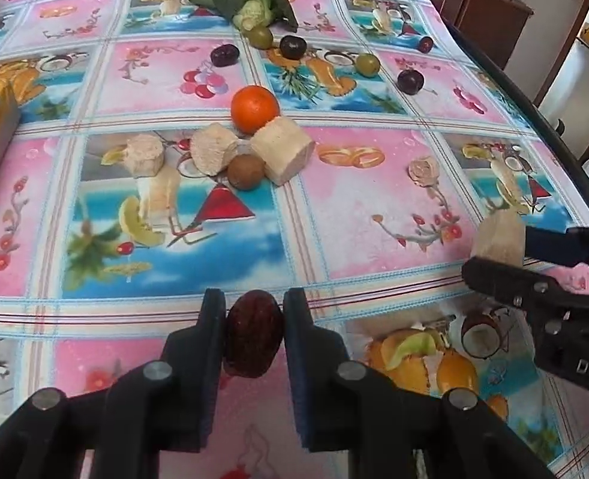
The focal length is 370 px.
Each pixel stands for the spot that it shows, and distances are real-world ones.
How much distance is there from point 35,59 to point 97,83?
0.338 ft

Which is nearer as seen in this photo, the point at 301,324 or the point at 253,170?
the point at 301,324

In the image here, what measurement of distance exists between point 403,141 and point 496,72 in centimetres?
28.2

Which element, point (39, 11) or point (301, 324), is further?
point (39, 11)

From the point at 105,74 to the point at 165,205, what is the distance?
0.545 ft

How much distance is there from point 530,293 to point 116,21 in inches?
17.96

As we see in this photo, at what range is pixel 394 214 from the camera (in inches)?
9.37

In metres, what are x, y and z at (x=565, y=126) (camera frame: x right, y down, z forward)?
(1.082, -0.401, 1.111)

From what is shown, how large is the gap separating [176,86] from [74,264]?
17.4 centimetres

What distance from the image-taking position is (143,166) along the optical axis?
0.675 ft

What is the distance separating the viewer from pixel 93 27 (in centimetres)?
31.8

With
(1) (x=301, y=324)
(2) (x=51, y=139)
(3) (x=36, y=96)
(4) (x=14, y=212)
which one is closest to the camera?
(1) (x=301, y=324)

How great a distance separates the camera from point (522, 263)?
0.167 metres

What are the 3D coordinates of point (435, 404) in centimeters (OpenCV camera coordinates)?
(3.2, 3.7, 7.3)

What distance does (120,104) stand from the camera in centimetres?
24.9

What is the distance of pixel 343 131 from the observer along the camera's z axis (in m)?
0.276

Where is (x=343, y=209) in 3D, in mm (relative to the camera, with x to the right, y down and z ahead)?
(31, -19, 232)

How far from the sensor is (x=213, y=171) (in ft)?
0.715

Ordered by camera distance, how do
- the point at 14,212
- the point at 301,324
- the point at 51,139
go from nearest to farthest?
the point at 301,324 < the point at 14,212 < the point at 51,139

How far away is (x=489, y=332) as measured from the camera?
0.656 ft

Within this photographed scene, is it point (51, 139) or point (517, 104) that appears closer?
point (51, 139)

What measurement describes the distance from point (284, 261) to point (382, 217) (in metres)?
0.075

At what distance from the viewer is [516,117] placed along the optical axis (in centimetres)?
36.8
